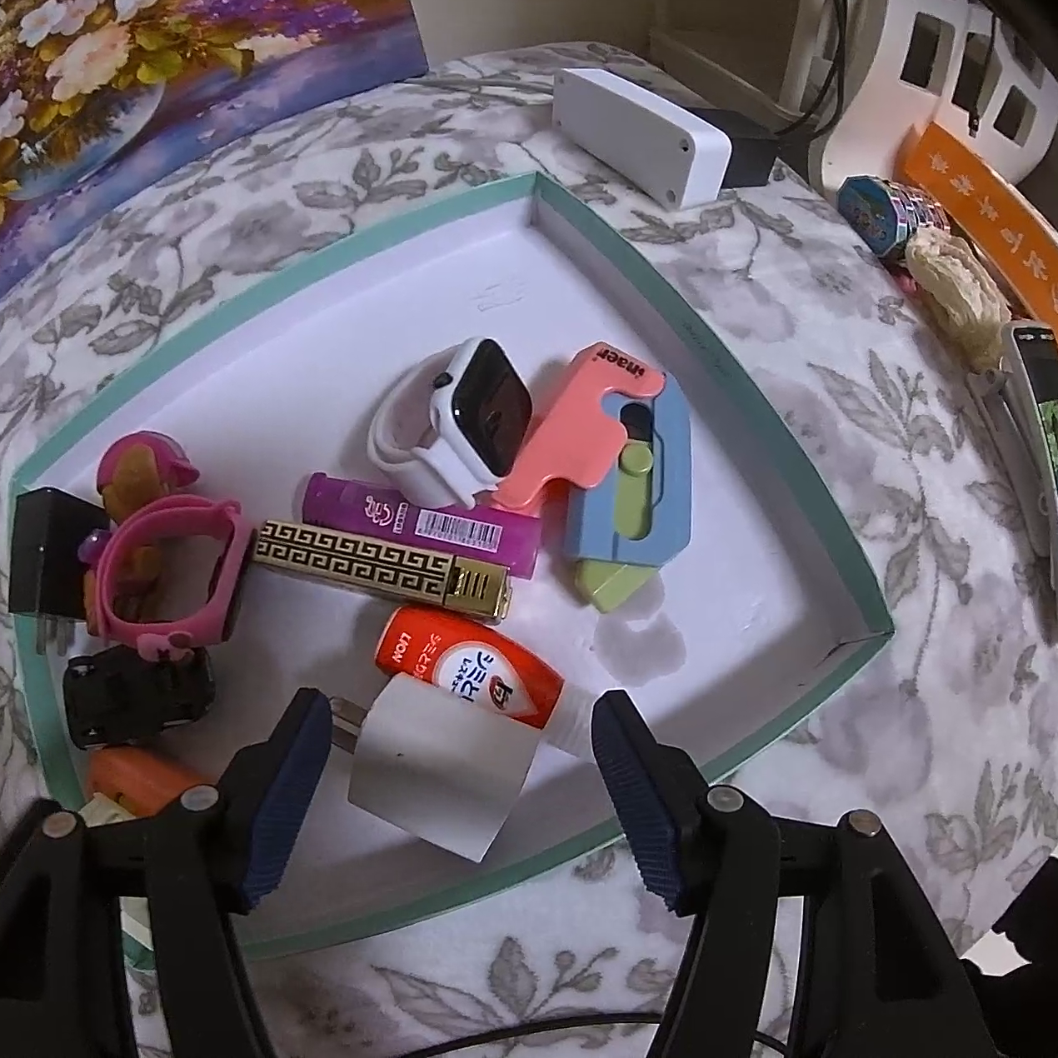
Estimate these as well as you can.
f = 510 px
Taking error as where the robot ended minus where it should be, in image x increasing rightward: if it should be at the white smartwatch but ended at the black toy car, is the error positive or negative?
Negative.
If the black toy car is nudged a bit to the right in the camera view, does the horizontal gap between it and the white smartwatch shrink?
Yes.
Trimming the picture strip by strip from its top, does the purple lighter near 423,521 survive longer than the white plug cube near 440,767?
No.
